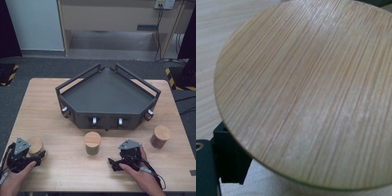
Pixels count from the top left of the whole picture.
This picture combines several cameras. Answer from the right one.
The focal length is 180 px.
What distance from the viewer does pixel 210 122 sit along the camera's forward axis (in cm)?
16.1

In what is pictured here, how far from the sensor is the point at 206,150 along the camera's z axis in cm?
7.5

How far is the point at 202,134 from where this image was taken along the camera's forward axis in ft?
0.52

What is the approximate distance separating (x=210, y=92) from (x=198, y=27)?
11.2 cm

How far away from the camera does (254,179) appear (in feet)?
0.45

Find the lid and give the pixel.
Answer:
(336, 92)

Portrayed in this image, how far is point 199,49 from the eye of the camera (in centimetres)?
21.2

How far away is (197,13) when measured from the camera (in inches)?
9.90

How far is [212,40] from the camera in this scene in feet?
0.72

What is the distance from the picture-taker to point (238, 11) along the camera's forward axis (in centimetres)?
24.6

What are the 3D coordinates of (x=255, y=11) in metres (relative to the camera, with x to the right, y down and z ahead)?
(-0.051, -0.117, 0.242)

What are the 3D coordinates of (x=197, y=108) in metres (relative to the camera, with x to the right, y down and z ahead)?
(-0.092, 0.010, 0.171)
